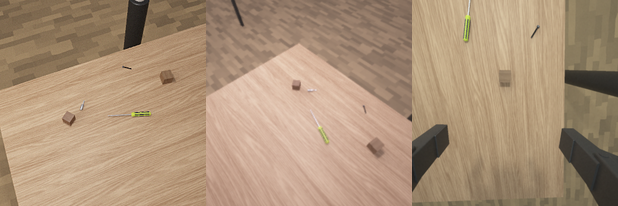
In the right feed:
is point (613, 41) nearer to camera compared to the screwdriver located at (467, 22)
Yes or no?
no

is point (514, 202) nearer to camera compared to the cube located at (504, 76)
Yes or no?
no

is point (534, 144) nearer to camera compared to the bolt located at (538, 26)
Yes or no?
no

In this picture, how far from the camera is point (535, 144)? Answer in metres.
0.480 metres

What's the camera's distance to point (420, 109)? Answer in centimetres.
42.3 centimetres

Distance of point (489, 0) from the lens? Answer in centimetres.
35.5 centimetres

